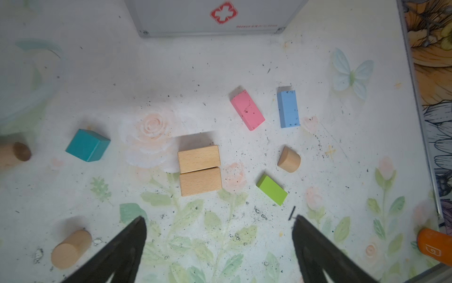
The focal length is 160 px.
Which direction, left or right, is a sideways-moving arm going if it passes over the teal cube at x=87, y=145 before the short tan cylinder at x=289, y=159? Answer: right
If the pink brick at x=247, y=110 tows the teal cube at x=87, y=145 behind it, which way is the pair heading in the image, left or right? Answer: right
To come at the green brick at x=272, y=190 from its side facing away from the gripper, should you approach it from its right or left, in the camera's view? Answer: right
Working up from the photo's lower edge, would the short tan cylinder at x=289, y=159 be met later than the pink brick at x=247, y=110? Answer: no
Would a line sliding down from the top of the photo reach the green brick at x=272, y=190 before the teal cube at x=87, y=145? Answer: no
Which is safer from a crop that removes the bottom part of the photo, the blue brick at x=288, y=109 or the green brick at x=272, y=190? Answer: the blue brick
